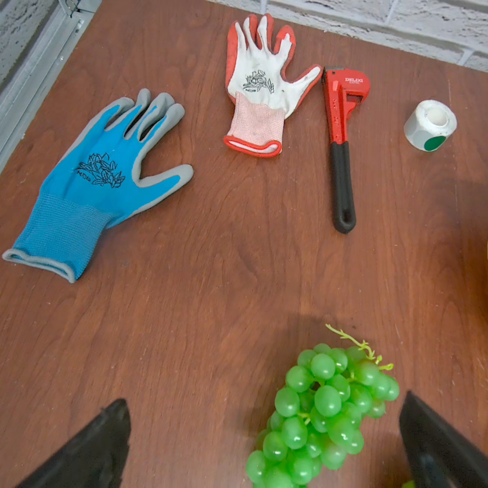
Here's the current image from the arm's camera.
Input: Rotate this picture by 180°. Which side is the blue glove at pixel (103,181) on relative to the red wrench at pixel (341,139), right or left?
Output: right
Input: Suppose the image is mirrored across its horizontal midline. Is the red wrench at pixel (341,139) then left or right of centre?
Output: right
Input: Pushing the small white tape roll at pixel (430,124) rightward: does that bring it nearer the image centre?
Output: no
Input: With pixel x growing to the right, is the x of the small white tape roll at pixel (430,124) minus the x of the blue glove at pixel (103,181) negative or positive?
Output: positive
